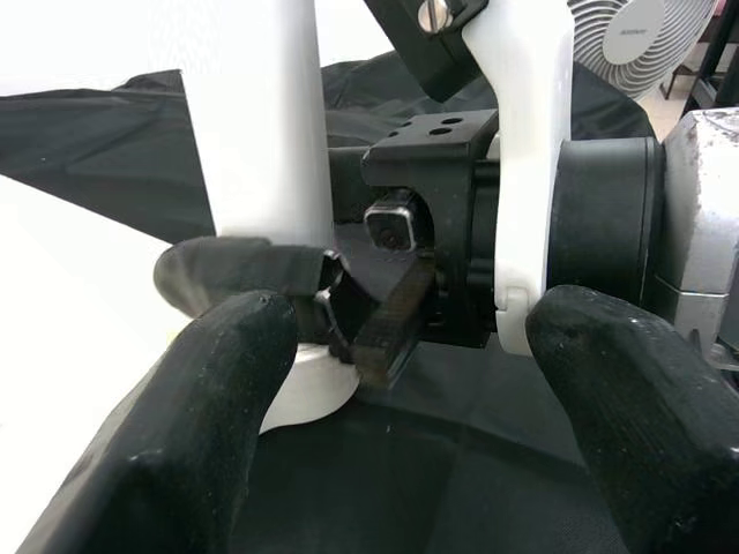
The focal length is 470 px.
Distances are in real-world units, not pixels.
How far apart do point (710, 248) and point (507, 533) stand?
0.316 ft

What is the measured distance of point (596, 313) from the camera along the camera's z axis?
79 mm

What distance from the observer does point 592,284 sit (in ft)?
0.333

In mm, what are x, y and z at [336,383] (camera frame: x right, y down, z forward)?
(-12, 36, 157)

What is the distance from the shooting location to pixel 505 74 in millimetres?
87

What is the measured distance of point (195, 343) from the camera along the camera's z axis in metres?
0.071

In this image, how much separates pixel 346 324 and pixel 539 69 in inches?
2.96

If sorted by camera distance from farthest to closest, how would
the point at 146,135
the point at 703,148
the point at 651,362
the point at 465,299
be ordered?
the point at 146,135, the point at 465,299, the point at 703,148, the point at 651,362

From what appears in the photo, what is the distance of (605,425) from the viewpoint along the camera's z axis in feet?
0.232

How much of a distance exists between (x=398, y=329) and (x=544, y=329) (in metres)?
0.032

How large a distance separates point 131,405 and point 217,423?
0.011 metres

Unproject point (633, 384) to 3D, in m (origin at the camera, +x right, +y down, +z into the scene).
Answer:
(0.036, 0.015, 0.065)

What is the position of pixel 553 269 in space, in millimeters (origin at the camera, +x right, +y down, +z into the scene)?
(41, -1, 105)

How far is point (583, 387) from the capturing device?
0.078 meters

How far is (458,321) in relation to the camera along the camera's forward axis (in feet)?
0.387

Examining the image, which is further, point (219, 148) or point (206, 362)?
point (219, 148)

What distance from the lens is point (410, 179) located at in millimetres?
111

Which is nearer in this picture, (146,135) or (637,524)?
(637,524)

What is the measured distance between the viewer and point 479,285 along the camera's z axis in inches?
4.28

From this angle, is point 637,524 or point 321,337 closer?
point 637,524

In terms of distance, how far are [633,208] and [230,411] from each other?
8.6 cm

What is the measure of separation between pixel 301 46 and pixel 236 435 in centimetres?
10.2

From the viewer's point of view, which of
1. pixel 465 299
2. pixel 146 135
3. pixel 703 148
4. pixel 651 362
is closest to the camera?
pixel 651 362
